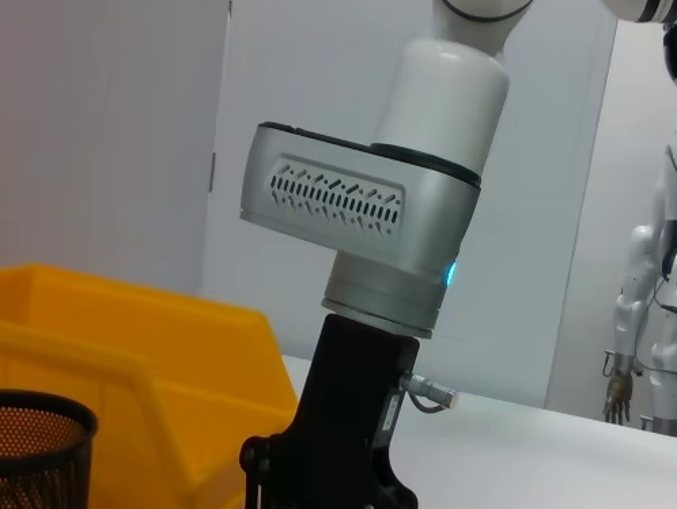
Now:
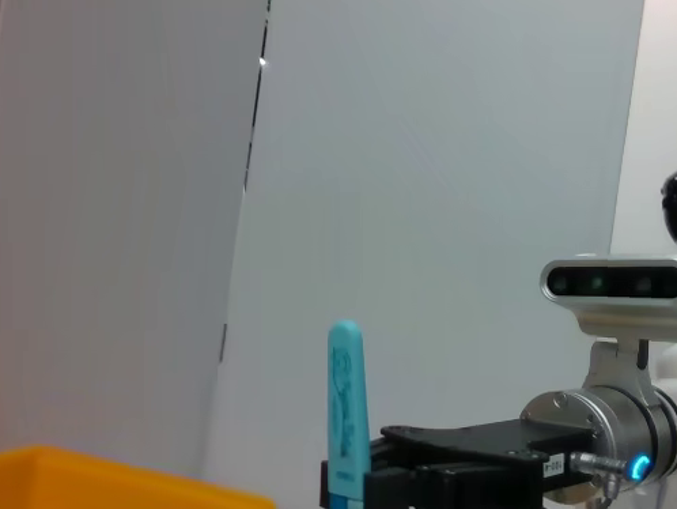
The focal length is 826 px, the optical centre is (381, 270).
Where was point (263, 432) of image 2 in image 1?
[254, 260]
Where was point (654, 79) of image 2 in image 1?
out of view
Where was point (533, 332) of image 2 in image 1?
[524, 162]
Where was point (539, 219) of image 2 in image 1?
[535, 44]
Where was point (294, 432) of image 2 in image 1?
[285, 260]
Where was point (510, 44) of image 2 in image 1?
out of view
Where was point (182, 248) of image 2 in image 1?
[167, 71]
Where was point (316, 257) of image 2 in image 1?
[305, 85]
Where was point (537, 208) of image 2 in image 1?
[534, 33]
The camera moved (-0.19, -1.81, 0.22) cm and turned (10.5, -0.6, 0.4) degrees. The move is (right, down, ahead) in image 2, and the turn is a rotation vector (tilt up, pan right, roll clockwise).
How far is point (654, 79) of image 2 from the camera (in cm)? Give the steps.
In image 1: out of view, so can't triangulate
Depth by eye ≈ 256.6 cm
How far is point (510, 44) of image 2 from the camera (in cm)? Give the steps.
In image 1: out of view, so can't triangulate
Depth by eye ≈ 86.1 cm
